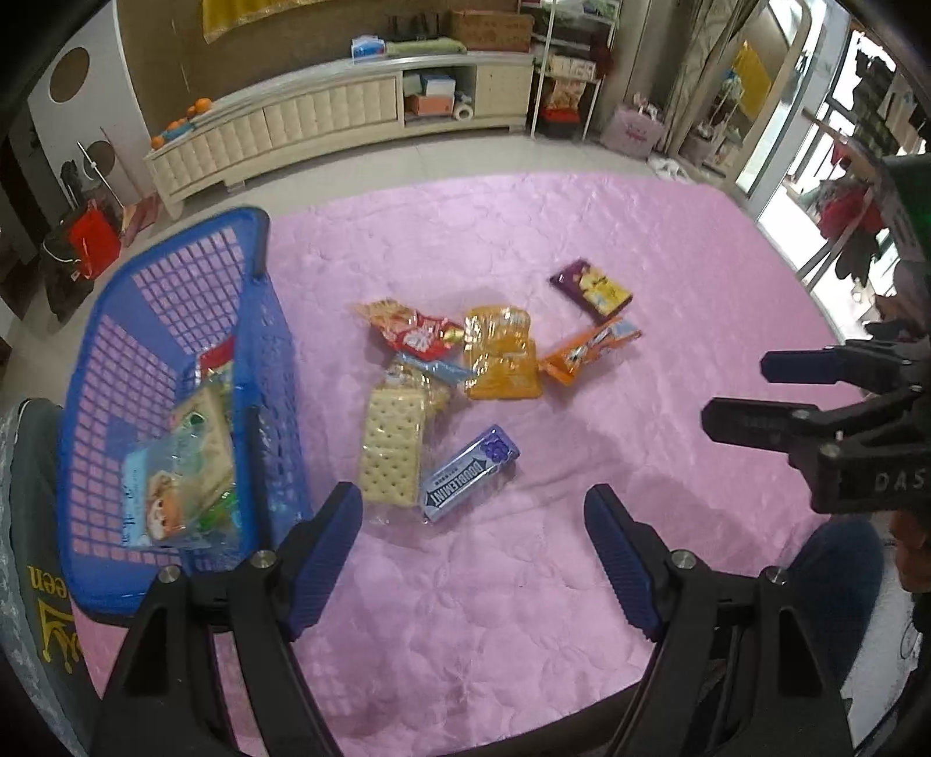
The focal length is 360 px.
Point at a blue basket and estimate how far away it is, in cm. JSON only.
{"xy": [262, 326], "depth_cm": 15.8}
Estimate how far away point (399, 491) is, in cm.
21.1
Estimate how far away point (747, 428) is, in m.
0.100
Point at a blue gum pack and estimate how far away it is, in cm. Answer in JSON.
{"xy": [470, 473], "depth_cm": 22.8}
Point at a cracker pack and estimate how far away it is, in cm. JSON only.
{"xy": [391, 446], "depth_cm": 22.3}
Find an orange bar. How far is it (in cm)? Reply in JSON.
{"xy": [591, 347], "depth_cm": 27.6}
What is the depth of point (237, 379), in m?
0.134
